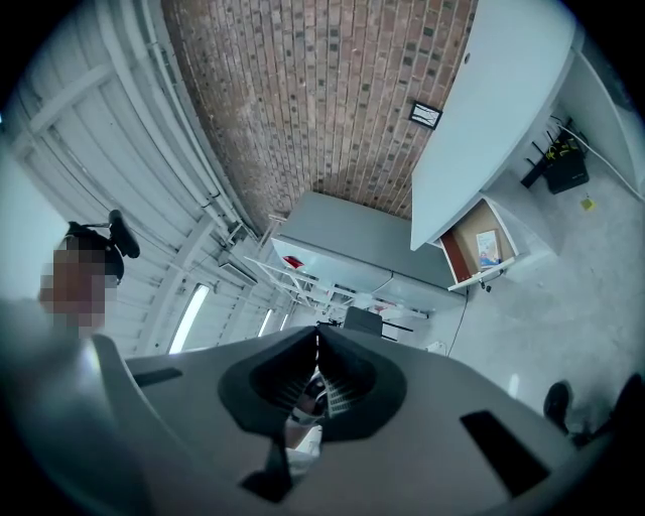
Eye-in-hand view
Question: What's the camera depth reading for pixel (x=450, y=297)?
Options: 0.21 meters | 0.43 meters | 1.67 meters | 0.84 meters
Answer: 0.84 meters

Question: Tell me: pixel (x=371, y=165) or pixel (x=275, y=276), which is nearer the camera?
Options: pixel (x=371, y=165) | pixel (x=275, y=276)
Answer: pixel (x=371, y=165)

Question: Is pixel (x=217, y=326) more than 2 meters from where the picture was taken?
Options: Yes | No
Answer: Yes

Question: Pixel (x=309, y=316) or pixel (x=312, y=288), which one's closer?
Options: pixel (x=309, y=316) | pixel (x=312, y=288)
Answer: pixel (x=312, y=288)

Question: Work out how far pixel (x=245, y=233) is from the camera's viewpoint.
Options: 2.30 meters | 4.35 meters | 15.59 meters | 8.23 meters
Answer: 2.30 meters

Question: I'm wondering how far pixel (x=245, y=233) is from pixel (x=371, y=165).
Options: 3.10 meters | 2.09 meters
Answer: 2.09 meters

